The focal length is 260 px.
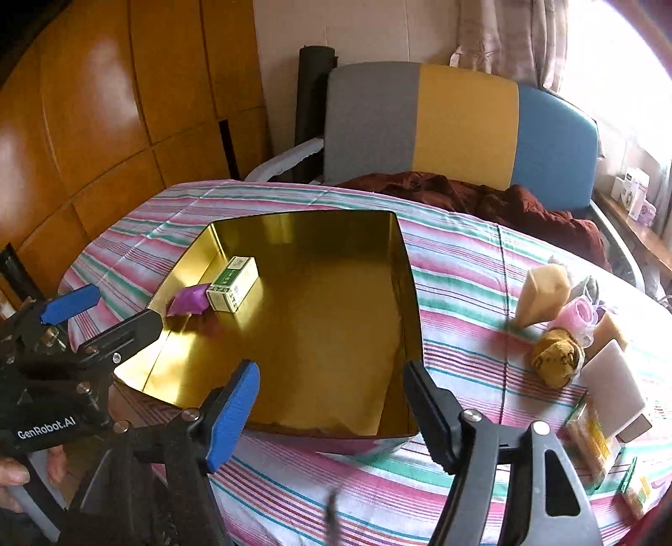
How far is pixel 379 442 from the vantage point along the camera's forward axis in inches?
5.55

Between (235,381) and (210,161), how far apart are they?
1221 mm

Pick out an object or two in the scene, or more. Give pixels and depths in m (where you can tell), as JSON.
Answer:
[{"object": "white flat block", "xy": [611, 388]}, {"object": "beige cone-shaped pouch", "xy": [542, 296], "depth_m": 0.199}]

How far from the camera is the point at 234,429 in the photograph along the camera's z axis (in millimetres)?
82

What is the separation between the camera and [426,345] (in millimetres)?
239

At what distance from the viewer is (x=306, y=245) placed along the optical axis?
1.216 ft

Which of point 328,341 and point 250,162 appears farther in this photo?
point 250,162

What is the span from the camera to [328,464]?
0.554ft

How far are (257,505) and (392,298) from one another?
0.249 meters

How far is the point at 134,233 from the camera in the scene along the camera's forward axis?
502 mm

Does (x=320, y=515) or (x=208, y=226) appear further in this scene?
(x=208, y=226)

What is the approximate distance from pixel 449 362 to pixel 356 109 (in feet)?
3.209

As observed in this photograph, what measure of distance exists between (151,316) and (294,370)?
14.8cm

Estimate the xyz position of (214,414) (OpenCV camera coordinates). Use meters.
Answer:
(-0.039, 0.041, 0.075)

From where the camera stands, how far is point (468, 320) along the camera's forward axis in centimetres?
25.6

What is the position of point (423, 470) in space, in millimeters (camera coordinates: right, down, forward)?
(73, 136, 156)

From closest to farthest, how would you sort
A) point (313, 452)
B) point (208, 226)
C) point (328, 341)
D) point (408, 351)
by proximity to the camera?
point (313, 452) < point (408, 351) < point (328, 341) < point (208, 226)

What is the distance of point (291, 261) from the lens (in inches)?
13.65
